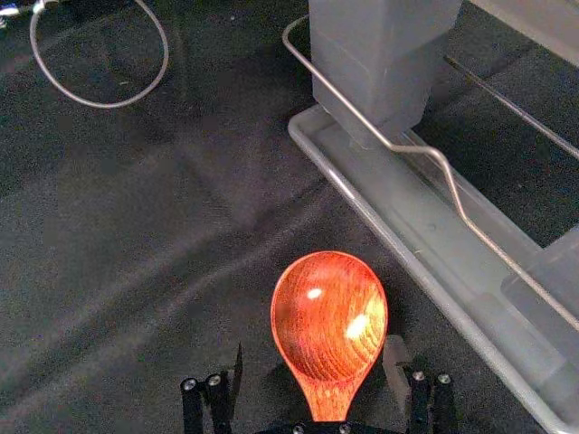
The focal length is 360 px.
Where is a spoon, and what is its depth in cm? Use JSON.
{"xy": [328, 303], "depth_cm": 19.4}
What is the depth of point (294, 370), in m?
0.176
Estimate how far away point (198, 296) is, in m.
0.219
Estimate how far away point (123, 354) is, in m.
0.208
